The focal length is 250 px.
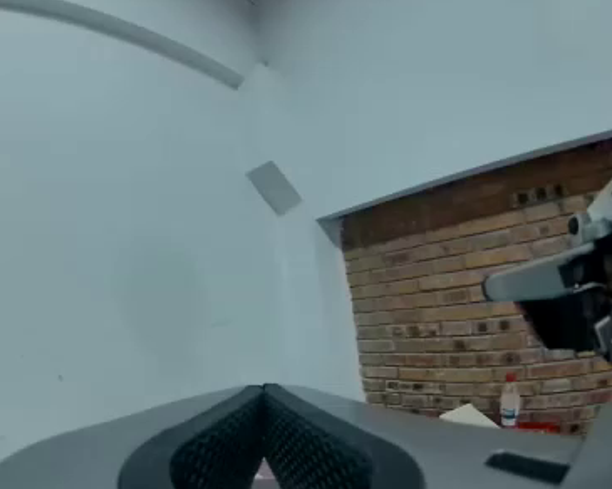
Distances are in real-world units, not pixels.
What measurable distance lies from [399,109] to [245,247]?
73.3 cm

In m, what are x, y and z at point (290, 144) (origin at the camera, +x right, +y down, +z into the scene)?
(-0.054, -0.407, 1.004)

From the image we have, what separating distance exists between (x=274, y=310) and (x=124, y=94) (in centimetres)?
89.9

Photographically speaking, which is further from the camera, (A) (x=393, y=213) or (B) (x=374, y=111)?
(A) (x=393, y=213)

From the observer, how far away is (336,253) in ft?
3.524

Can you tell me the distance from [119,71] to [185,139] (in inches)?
12.68

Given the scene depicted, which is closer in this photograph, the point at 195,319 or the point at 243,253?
the point at 195,319

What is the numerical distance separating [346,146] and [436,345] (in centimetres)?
81.2

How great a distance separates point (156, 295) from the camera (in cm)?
57.3

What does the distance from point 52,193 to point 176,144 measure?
1.360ft

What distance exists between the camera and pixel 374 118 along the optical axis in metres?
0.888

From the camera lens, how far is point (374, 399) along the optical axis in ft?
3.152

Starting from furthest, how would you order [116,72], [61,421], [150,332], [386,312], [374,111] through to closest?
1. [386,312]
2. [374,111]
3. [116,72]
4. [150,332]
5. [61,421]

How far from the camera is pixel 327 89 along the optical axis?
3.257 ft

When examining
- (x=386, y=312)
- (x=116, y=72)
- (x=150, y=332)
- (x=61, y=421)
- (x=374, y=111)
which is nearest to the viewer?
(x=61, y=421)

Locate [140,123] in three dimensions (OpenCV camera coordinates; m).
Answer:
(-0.487, -0.385, 0.634)

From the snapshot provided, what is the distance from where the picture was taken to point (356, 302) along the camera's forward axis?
1.059m

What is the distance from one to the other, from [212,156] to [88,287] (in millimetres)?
603

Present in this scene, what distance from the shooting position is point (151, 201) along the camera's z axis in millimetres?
621

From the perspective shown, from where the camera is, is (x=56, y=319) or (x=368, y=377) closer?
(x=56, y=319)

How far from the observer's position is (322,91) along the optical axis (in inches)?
39.58

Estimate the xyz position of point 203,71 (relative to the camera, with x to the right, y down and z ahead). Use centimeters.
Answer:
(-40.2, -74.7, 91.1)

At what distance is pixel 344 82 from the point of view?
0.955 meters
